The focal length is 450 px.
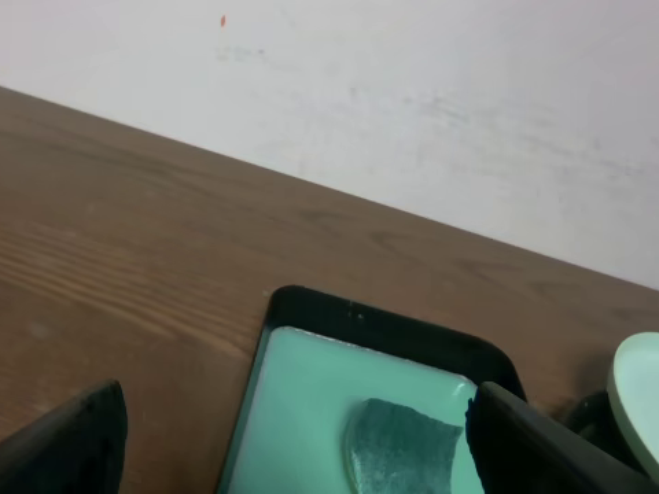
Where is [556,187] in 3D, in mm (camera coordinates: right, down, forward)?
(291, -77, 592)

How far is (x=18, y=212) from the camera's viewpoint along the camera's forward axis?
37.5 cm

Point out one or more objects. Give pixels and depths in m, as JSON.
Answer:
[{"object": "tray", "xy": [309, 398], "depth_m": 0.297}, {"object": "white wall", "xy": [407, 95], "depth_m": 0.554}]

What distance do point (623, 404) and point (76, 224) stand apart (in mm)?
470

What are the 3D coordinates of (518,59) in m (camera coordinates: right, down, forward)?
(0.215, -0.215, 0.525)

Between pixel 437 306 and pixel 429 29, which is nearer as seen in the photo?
pixel 437 306

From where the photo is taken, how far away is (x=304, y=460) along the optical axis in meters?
0.259

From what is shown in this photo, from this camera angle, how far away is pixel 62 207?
401 millimetres

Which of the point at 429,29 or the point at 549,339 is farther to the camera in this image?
the point at 429,29

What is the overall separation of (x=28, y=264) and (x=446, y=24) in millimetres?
489

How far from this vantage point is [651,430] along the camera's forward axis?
0.360 metres

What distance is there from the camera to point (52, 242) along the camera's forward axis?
1.169 ft

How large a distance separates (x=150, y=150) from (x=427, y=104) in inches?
13.91

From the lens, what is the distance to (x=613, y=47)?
20.15 inches

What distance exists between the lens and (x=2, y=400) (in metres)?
0.235

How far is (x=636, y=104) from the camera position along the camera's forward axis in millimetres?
538

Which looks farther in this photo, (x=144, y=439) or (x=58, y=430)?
(x=144, y=439)

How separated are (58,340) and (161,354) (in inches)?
2.61
